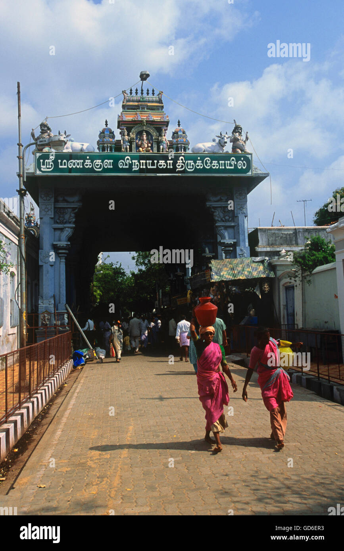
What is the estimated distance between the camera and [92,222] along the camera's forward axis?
2942 centimetres

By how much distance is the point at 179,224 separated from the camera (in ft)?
101

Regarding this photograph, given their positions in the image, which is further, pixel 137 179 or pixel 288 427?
pixel 137 179

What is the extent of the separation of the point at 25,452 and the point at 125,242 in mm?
31075

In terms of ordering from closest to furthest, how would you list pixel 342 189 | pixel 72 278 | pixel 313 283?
1. pixel 313 283
2. pixel 72 278
3. pixel 342 189

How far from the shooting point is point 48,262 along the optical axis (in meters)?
21.5

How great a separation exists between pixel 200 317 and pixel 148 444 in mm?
1860

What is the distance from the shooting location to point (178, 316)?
2438cm

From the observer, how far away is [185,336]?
16.2 m

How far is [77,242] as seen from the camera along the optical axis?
27688mm

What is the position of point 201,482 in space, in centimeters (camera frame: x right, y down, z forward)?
(30, 210, 466)

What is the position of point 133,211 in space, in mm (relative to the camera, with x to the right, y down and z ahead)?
(-2268, -3799, 27125)

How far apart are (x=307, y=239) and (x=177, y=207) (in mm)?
8419

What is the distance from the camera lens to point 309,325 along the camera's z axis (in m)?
16.5

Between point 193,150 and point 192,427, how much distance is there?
1712cm

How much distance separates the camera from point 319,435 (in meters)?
6.43

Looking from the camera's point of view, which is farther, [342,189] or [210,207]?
[342,189]

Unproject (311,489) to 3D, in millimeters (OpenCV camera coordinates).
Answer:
(1335, 2056, 4414)

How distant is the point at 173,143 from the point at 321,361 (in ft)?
55.8

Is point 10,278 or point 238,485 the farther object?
point 10,278

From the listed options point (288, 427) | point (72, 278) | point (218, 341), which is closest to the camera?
point (288, 427)

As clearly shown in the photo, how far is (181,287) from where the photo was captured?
32594 mm

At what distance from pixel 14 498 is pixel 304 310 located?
45.2 ft
